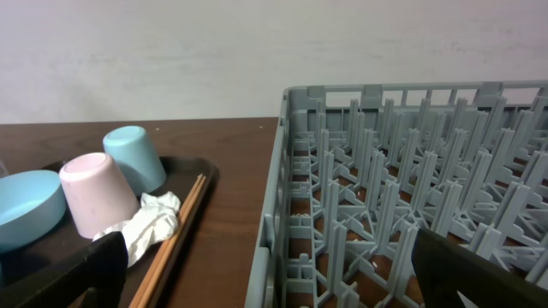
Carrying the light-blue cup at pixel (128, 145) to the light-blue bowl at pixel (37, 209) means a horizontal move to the left in the frame.
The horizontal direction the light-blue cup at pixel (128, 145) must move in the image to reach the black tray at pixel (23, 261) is left.
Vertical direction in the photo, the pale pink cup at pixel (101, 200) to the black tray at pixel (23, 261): down.
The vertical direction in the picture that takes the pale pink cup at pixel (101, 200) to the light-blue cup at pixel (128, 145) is up.
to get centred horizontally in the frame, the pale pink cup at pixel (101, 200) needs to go right.
